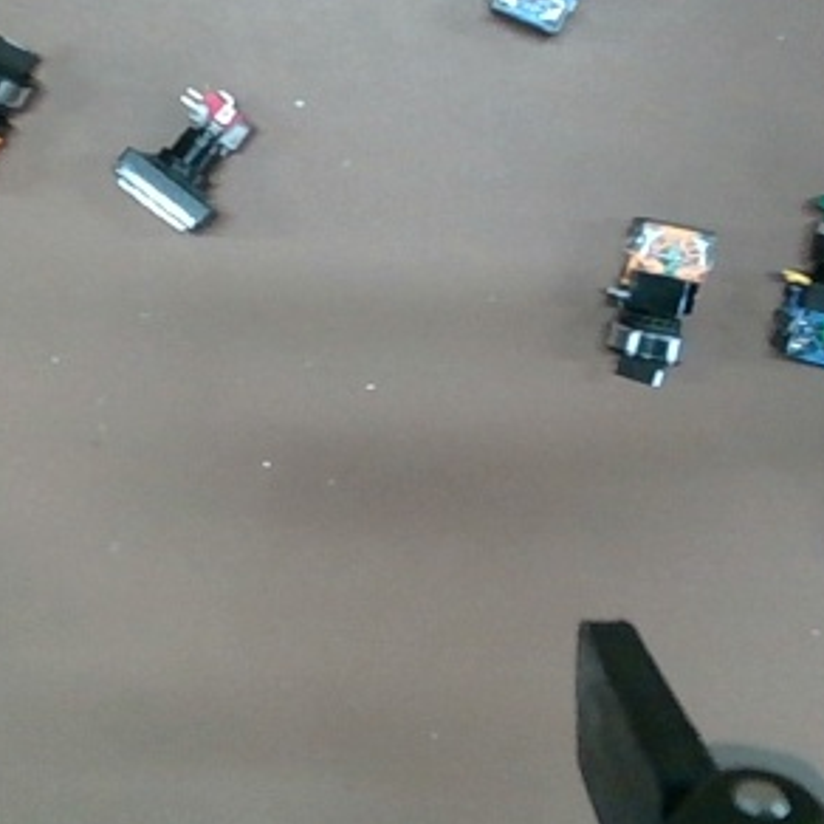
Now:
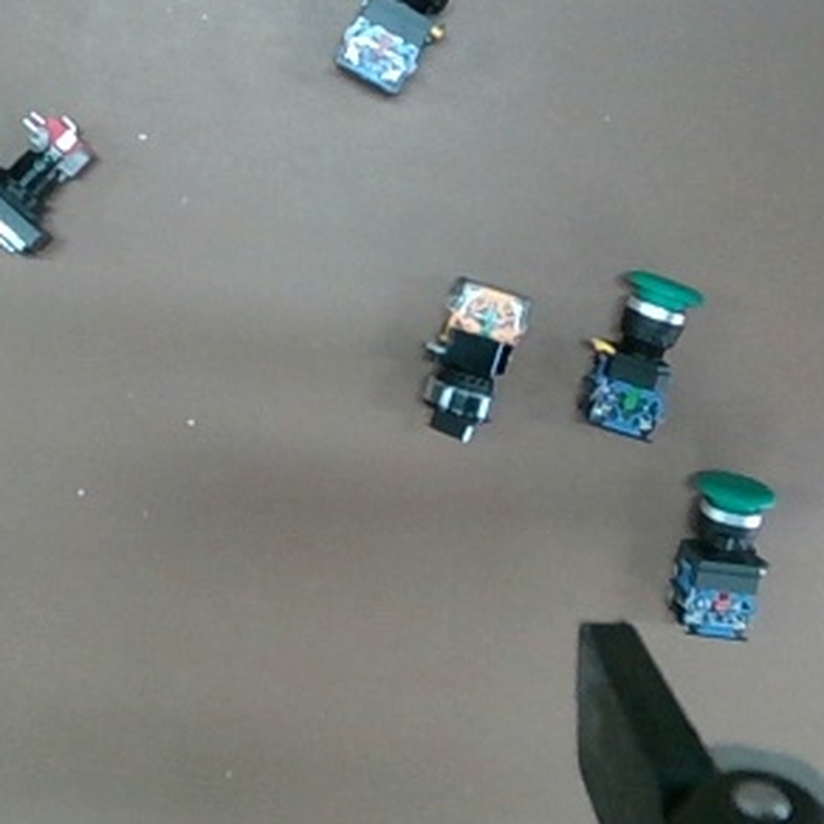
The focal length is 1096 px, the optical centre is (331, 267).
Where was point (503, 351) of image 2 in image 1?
[690, 290]
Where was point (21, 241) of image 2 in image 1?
[190, 218]
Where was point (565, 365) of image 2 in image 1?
[756, 300]
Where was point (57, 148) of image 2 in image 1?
[217, 122]
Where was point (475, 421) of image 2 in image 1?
[665, 365]
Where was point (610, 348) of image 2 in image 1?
[804, 278]
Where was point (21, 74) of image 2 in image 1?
[174, 53]
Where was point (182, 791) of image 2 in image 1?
[390, 755]
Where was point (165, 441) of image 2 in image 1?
[346, 407]
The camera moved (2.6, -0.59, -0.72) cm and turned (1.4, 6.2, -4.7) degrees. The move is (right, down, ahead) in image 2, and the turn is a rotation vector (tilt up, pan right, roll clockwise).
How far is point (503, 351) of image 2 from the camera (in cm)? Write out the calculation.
Same point in image 1: (690, 290)
Lens distortion: small
With the camera's turn undone = (690, 290) rotated by (-1.4, -6.2, 4.7) degrees = (559, 340)
Disparity in x = 559 - 503 = 56 px
Pixels from centre = 559 - 331 = 228 px
Depth = (focal length * move right - pixels from centre * move ahead) / disparity = (1096 * 2.6 - 228 * (-0.72)) / 56 = (2849.6 - (-164.16)) / 56 = 3013.76 / 56 = 53.8 cm
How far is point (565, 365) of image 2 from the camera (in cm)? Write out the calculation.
Same point in image 1: (756, 300)
Lens distortion: small
With the camera's turn undone = (756, 300) rotated by (-1.4, -6.2, 4.7) degrees = (620, 354)
Disparity in x = 620 - 565 = 55 px
Pixels from centre = 620 - 331 = 289 px
Depth = (focal length * move right - pixels from centre * move ahead) / disparity = (1096 * 2.6 - 289 * (-0.72)) / 55 = (2849.6 - (-208.08)) / 55 = 3057.68 / 55 = 55.6 cm
